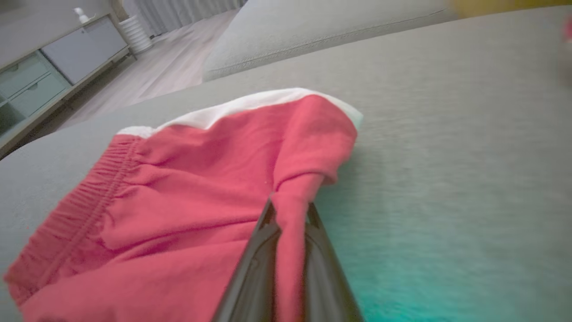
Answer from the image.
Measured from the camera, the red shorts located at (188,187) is 0.11 m away.
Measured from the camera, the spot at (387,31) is 0.39 m away.
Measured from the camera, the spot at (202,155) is 0.12 m away.
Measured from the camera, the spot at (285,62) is 0.28 m away.
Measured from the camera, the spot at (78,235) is 0.10 m away.
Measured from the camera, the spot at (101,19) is 2.05 m away.
